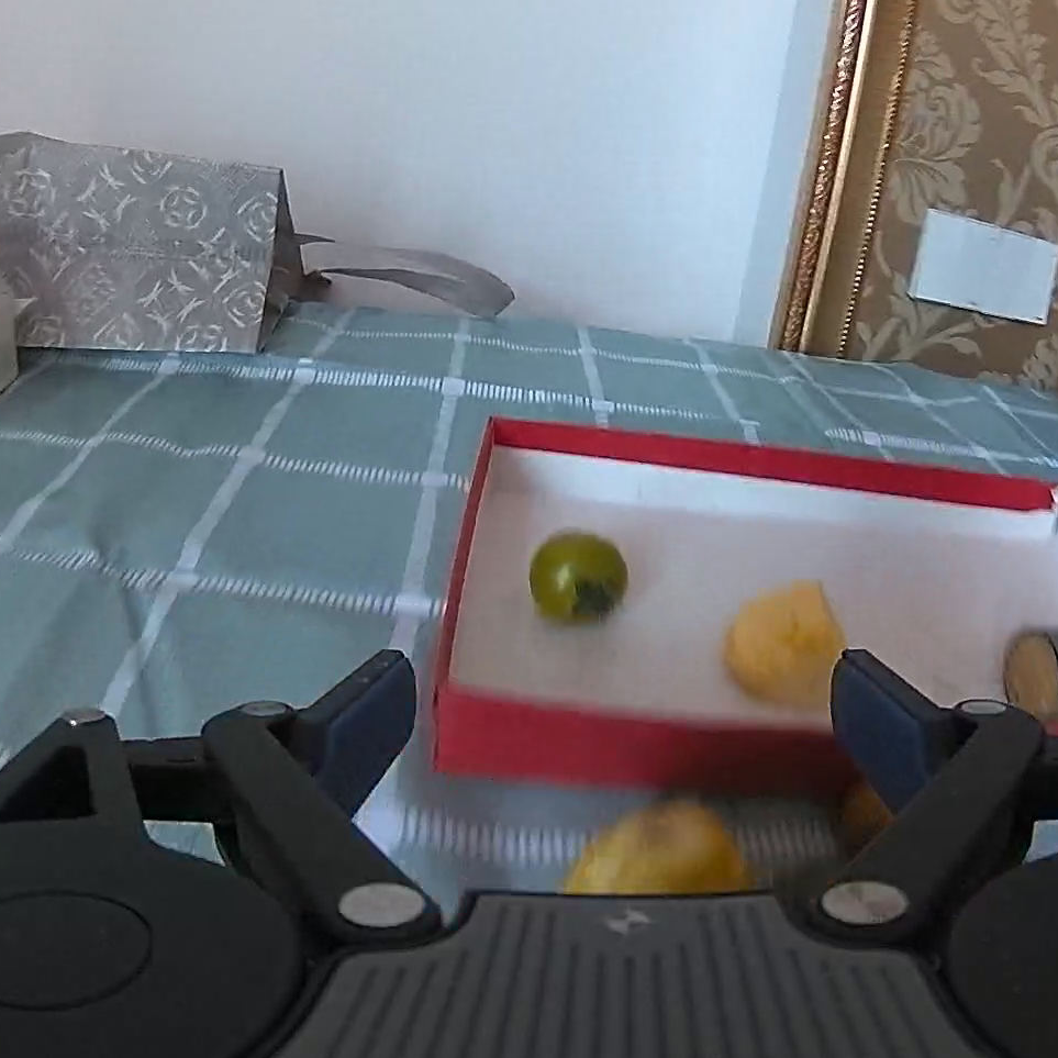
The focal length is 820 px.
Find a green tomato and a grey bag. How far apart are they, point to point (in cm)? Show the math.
Green tomato: at (576, 570), depth ~ 27.6 cm
Grey bag: at (124, 248), depth ~ 42.8 cm
Gap in the image plane ~ 33.9 cm
Depth gap = 42.8 - 27.6 = 15.2 cm
Total distance = sqrt(gap in the image plane**2 + depth gap**2) = sqrt(33.9**2 + 15.2**2) = 37.2 cm
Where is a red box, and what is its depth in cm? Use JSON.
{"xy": [948, 560], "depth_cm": 37.8}
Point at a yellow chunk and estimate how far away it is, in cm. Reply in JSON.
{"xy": [783, 639], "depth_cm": 26.6}
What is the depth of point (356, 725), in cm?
11.1
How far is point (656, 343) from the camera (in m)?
0.633
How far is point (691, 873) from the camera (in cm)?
16.3
